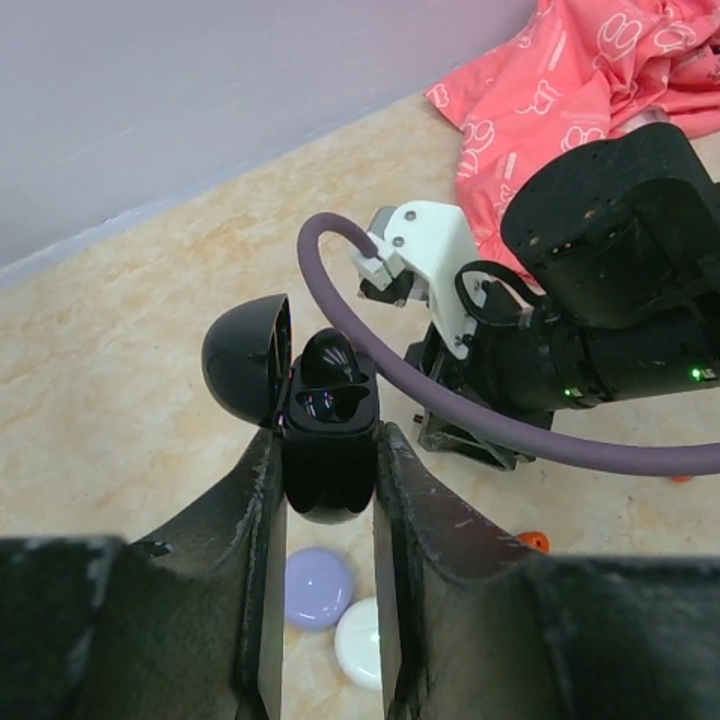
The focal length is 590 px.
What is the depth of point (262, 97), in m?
0.639
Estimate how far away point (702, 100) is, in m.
0.572
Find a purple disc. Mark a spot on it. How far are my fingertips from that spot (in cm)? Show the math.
Where the fingertips would meet: pixel (335, 438), depth: about 14.9 cm
Purple disc: pixel (318, 580), depth: about 35.4 cm
Forward = object depth - fingertip depth = 35.4 - 14.9 = 20.5 cm
Right of the fingertips: about -0.9 cm
Down from the fingertips: about 11.2 cm
Total distance = sqrt(forward^2 + right^2 + down^2) = sqrt(20.5^2 + (-0.9)^2 + 11.2^2) = 23.4 cm
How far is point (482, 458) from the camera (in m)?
0.378
